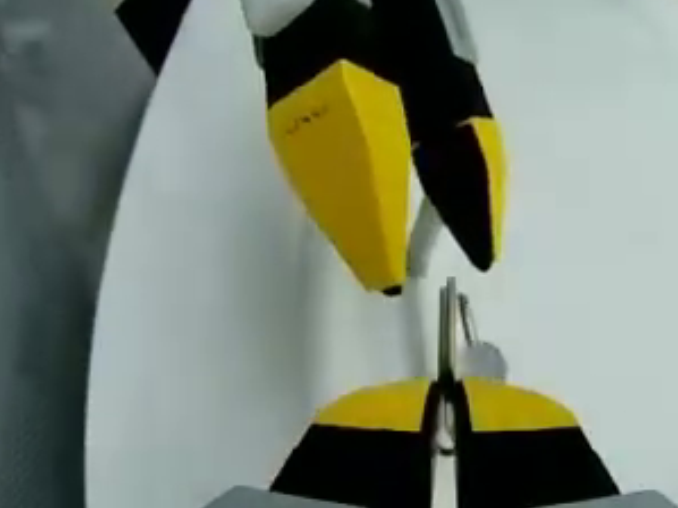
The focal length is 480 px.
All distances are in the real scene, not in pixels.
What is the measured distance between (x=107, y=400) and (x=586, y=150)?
336 millimetres

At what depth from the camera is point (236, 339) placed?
22.5 centimetres

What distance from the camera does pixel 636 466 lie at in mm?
192

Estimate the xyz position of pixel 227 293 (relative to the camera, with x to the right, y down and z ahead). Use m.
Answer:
(-0.056, 0.021, 0.237)

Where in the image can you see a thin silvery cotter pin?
(445, 307)

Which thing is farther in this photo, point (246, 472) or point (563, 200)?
point (563, 200)

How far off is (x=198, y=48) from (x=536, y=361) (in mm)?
314

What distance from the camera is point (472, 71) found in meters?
0.155

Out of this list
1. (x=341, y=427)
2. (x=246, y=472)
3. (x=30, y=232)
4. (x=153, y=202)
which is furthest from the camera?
(x=153, y=202)

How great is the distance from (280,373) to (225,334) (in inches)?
1.26

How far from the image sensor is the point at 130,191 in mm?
264

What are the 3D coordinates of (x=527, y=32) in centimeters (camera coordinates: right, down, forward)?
(16.9, -20.1, 38.2)

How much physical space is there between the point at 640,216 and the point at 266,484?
0.906 ft

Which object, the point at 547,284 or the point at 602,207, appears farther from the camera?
the point at 602,207

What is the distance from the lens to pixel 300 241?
25.5 centimetres

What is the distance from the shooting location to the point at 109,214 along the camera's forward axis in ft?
0.894

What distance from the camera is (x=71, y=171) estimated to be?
24.7 cm

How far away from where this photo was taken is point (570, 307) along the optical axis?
0.240 m
